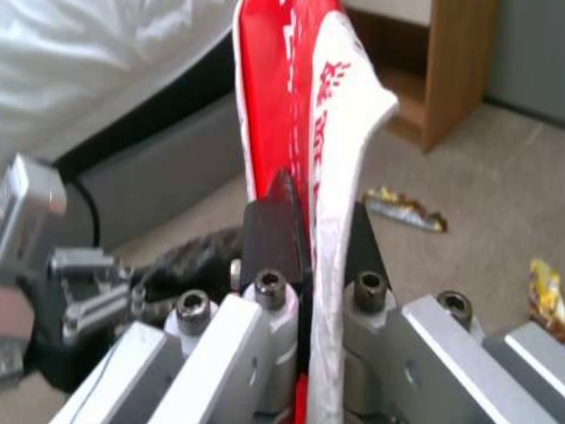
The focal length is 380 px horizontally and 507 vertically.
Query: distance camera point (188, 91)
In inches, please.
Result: around 39.4 inches
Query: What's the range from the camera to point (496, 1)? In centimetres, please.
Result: around 106.6 centimetres
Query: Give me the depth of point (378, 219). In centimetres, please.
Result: around 95.6 centimetres
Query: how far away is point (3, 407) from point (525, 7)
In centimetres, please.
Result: around 145.1 centimetres
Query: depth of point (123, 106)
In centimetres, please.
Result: around 88.8 centimetres
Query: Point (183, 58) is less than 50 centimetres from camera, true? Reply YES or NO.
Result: NO
